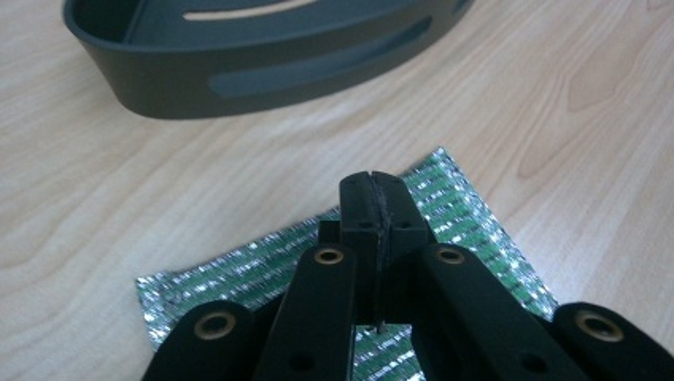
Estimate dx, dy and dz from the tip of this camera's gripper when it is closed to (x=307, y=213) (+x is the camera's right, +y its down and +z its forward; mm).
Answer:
(-22, 2, 32)

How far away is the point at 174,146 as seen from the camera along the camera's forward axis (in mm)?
154

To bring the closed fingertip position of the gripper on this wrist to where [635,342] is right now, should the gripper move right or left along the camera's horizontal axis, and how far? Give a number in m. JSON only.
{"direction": "right", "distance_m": 0.037}

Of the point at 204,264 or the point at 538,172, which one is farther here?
the point at 538,172

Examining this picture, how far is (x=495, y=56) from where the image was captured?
19.8cm

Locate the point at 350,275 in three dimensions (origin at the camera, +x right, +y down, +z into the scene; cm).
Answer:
(0.3, 1.7, 6.8)

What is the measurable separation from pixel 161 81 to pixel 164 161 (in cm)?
3.4

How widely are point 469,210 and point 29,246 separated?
0.177 meters

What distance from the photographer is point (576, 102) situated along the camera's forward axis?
18.7 centimetres

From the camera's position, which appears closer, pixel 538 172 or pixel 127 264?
pixel 127 264

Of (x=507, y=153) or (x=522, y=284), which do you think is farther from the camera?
(x=507, y=153)

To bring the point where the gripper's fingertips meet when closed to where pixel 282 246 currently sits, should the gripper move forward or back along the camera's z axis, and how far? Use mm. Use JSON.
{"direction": "forward", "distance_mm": 24}

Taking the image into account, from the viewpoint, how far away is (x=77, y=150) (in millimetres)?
149

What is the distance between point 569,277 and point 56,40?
0.267 m

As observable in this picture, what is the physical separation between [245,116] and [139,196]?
0.191 feet

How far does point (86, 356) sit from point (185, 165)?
78 millimetres

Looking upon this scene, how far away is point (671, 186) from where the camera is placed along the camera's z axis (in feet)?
0.548

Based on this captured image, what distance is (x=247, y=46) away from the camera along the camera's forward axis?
0.131 meters

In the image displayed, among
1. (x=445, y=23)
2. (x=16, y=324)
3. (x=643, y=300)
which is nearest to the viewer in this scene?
(x=16, y=324)

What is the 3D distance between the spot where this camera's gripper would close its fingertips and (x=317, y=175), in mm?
46

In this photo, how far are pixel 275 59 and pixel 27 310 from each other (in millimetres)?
129

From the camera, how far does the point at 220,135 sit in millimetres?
158

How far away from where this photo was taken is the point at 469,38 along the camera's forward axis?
20.3 centimetres

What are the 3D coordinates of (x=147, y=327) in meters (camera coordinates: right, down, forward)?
(-0.067, 0.048, 0.121)

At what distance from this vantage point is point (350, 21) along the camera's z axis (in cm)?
14.0

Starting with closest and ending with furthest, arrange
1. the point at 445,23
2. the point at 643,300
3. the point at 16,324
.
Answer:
the point at 16,324, the point at 643,300, the point at 445,23

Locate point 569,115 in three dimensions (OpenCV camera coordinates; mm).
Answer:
(124, -40, 183)
